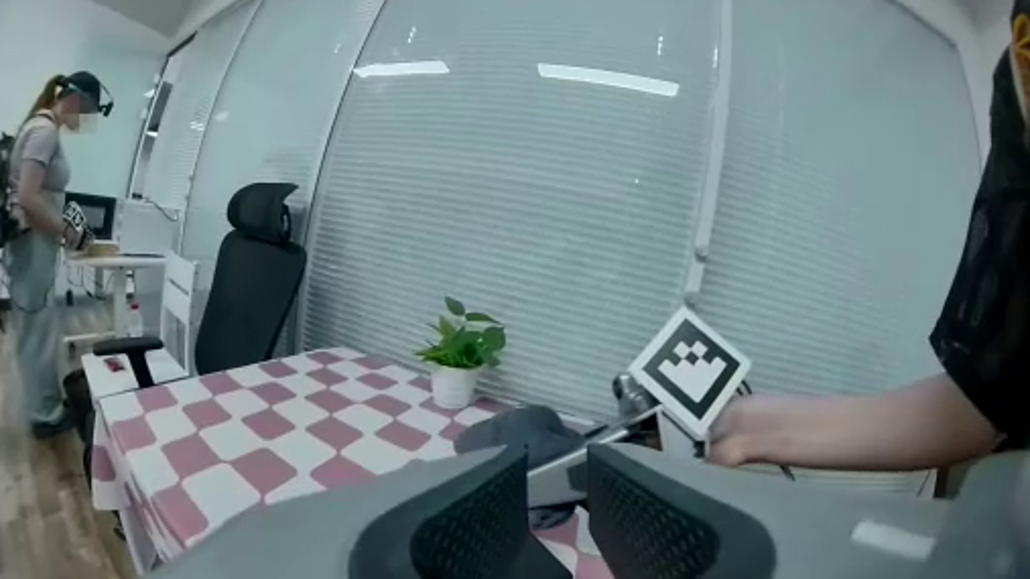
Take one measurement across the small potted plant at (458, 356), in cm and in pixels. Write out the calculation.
Actual size ≈ 21.3 cm
Endpoints: (435, 401), (481, 313)
Size in pixels = √((481 − 435)² + (401 − 313)²) = 99 px
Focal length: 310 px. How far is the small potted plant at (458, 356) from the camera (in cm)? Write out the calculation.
Distance = focal length × actual size ÷ size in pixels = 310 × 21.3 ÷ 99 = 66.7 cm
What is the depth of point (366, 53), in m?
0.77
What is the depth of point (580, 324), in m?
0.71
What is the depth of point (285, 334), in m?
0.84
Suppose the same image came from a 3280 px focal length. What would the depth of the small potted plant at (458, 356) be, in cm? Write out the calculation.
Distance = focal length × actual size ÷ size in pixels = 3280 × 21.3 ÷ 99 = 705.7 cm
